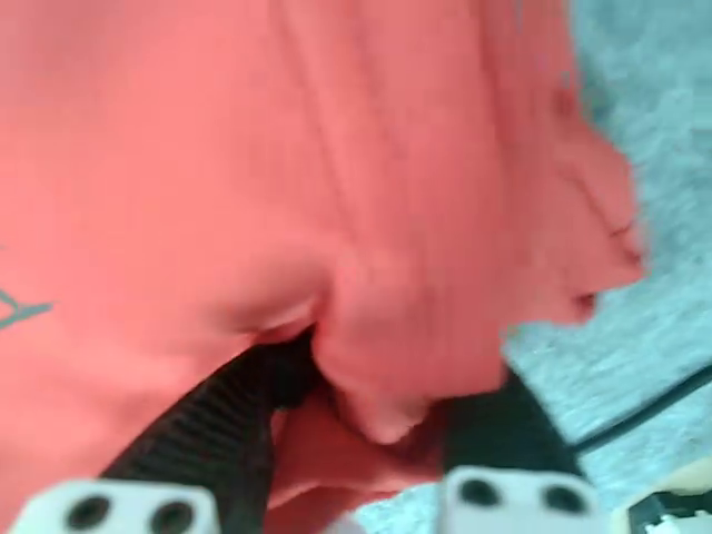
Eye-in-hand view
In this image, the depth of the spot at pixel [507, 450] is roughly 85 millimetres.
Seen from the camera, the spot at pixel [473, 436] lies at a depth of 88 millimetres.
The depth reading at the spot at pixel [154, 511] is 73 millimetres.
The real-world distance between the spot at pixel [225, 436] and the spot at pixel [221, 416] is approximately 5 millimetres.
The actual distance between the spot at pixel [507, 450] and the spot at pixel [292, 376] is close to 48 millimetres.
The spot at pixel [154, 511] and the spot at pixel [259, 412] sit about 27 millimetres from each other.
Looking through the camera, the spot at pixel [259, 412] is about 96 millimetres away.
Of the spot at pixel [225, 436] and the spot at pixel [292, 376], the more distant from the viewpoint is the spot at pixel [292, 376].
